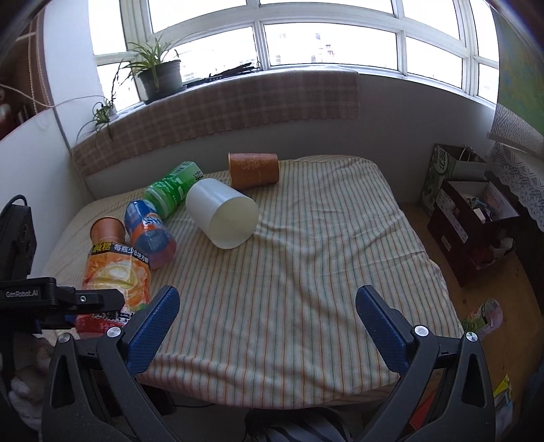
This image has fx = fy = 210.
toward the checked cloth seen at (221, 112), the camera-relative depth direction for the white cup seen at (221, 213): farther
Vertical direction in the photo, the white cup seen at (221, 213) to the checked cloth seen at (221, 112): up.
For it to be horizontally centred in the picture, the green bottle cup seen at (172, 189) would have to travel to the right.
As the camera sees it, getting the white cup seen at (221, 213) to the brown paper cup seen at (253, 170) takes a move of 0.030 meters right, 0.076 meters up and 0.098 meters forward.
